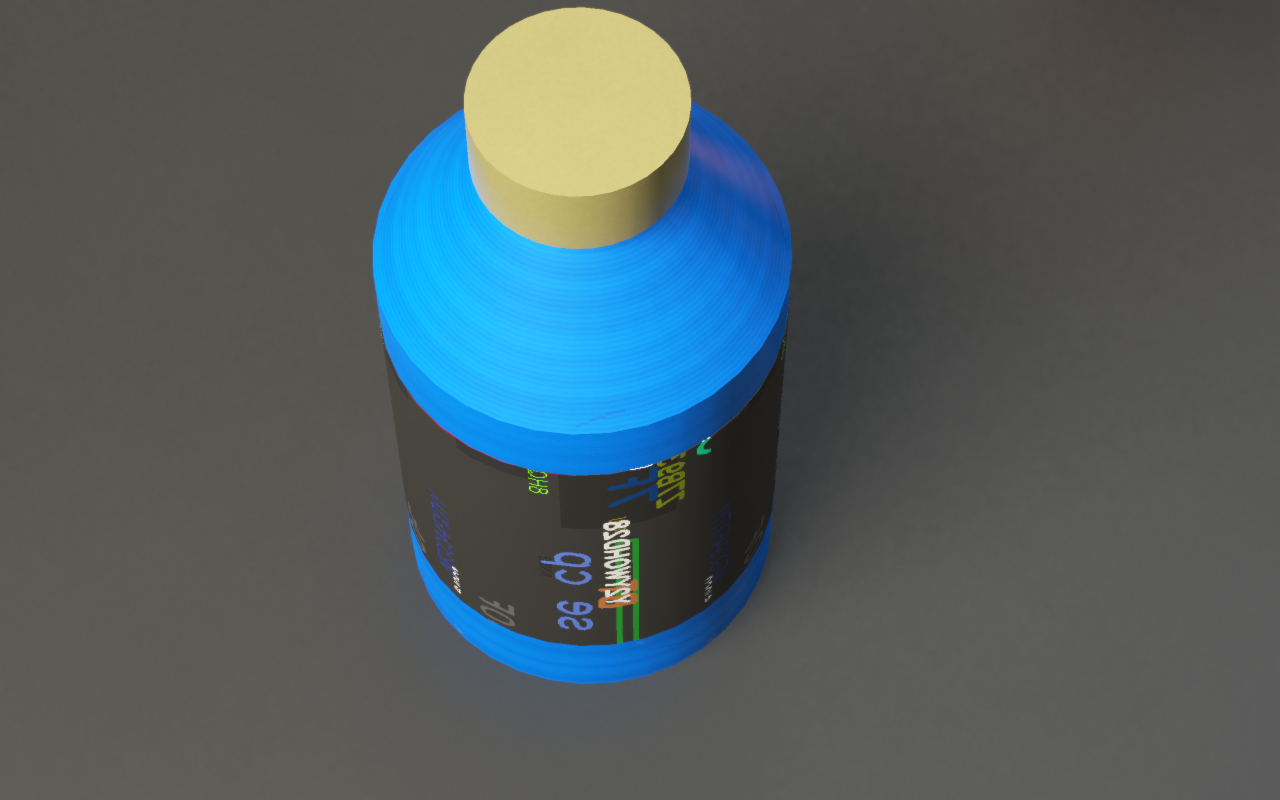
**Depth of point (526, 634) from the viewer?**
Roughly 49.8 centimetres

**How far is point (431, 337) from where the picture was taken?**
Roughly 43.8 centimetres

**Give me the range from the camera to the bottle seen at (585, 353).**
Roughly 43.1 centimetres

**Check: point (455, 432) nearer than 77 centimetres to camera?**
Yes

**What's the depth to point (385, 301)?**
Roughly 44.5 centimetres

